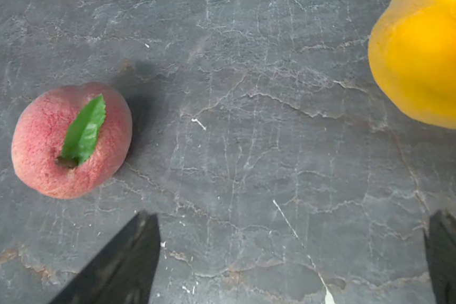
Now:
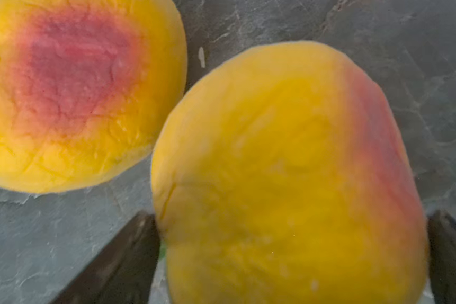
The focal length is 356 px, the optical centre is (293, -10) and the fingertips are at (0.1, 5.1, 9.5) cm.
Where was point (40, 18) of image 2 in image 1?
out of view
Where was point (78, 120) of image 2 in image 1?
out of view
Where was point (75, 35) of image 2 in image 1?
out of view
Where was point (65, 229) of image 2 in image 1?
[346, 150]
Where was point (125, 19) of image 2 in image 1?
out of view
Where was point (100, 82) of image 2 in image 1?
out of view
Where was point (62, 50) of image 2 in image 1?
out of view
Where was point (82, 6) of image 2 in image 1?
out of view
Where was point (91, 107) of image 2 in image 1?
out of view
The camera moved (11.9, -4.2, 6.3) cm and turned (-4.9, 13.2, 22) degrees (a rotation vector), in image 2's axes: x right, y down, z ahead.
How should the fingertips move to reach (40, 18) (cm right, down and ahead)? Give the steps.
In image 1: out of view, so can't triangulate
Depth by eye ≈ 10.7 cm
Right of the camera = (x − centre x) × depth / focal length = (40 − 293) × 10.7 / 356 = -7.6 cm
Down from the camera = (y − centre y) × depth / focal length = (18 − (-10)) × 10.7 / 356 = 0.8 cm
Offset = (right, down, depth) − fingertips = (-7.6, 0.8, 10.7) − (0.1, 5.1, 9.5) = (-7.7, -4.3, 1.2) cm
Between the fingers? no
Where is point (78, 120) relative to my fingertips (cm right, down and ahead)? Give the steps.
In image 1: out of view, so can't triangulate
Depth by eye ≈ 10.4 cm
Right of the camera ≈ -6.3 cm
Down from the camera ≈ 3.6 cm
Offset = (right, down, depth) − fingertips = (-6.3, 3.6, 10.4) − (0.1, 5.1, 9.5) = (-6.4, -1.5, 0.9) cm
Between the fingers? no
